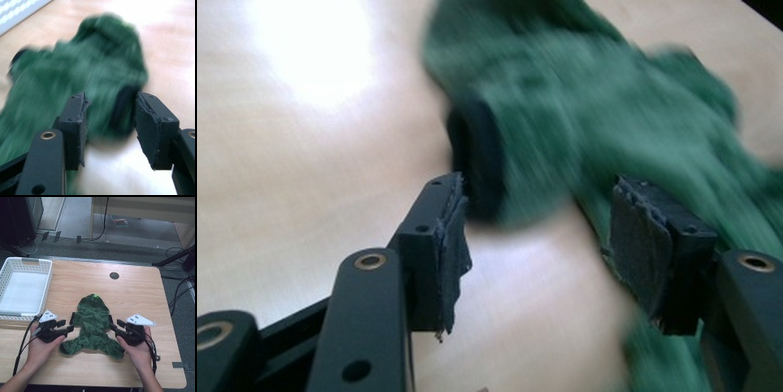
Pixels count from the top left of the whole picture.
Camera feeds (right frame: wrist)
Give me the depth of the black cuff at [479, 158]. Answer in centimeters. 13.4cm
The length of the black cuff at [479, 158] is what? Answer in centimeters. 5.1cm
